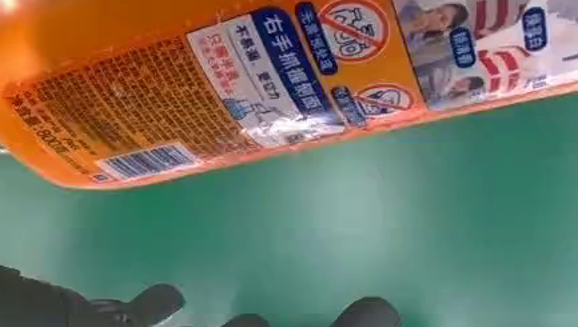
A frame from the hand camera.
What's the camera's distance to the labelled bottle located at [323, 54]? Approx. 0.129 meters.
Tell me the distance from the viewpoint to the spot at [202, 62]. Approx. 0.134 meters.
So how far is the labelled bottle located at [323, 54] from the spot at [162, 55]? Approx. 0.037 meters.
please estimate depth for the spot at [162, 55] Approx. 0.134 meters.
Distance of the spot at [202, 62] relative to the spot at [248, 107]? Approx. 0.016 meters.
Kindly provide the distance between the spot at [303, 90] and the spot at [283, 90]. Approx. 0.005 meters.
